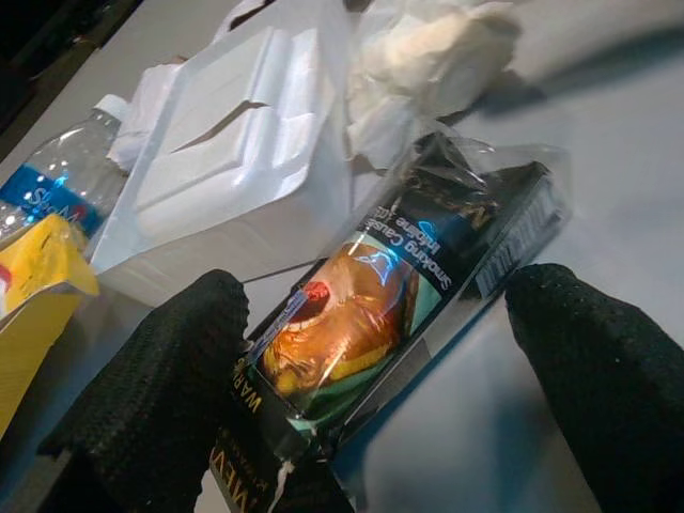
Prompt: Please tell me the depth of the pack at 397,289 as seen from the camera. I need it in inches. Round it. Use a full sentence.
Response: The camera sees the pack at 397,289 at a depth of 4 inches.

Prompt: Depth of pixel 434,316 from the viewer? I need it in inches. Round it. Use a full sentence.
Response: Along the camera's viewing axis, pixel 434,316 is 4 inches out.

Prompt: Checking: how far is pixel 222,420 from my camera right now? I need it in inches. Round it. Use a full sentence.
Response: Seen from the camera, pixel 222,420 lies at a depth of 3 inches.

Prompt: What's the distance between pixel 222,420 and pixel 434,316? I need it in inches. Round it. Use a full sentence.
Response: Going straight from pixel 222,420 to pixel 434,316 covers 2 inches.

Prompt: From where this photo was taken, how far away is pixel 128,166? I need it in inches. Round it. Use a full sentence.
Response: The distance between the lens and pixel 128,166 is 8 inches.

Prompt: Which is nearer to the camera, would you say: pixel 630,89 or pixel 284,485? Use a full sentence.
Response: Measured from the camera, the closer of pixel 630,89 and pixel 284,485 is pixel 284,485.

